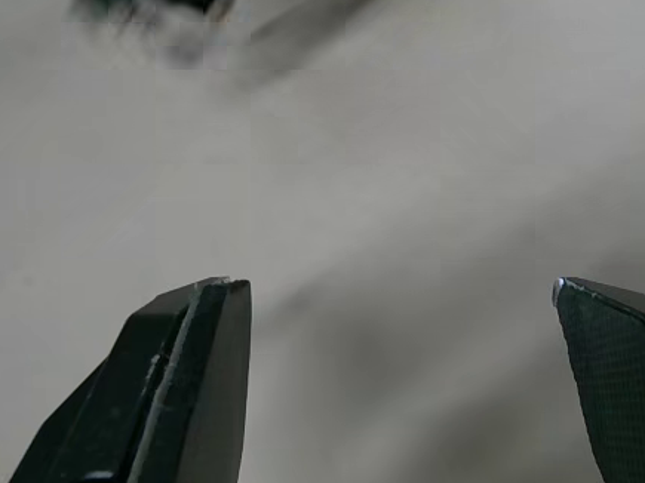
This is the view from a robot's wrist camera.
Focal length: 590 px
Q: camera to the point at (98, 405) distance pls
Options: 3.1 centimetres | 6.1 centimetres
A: 6.1 centimetres
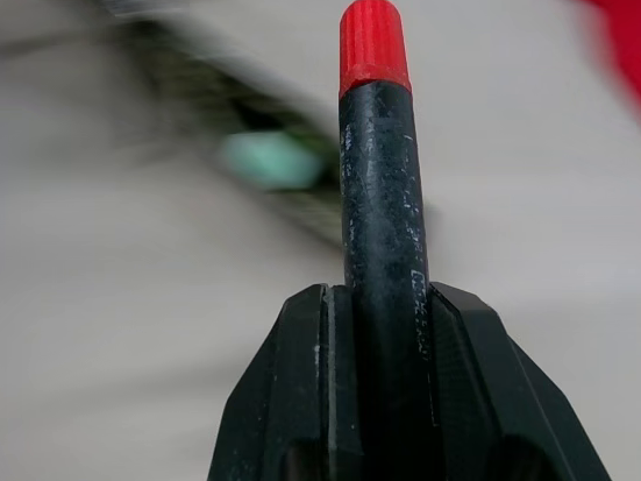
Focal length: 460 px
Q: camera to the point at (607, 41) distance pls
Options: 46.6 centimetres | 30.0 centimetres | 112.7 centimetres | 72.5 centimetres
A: 46.6 centimetres
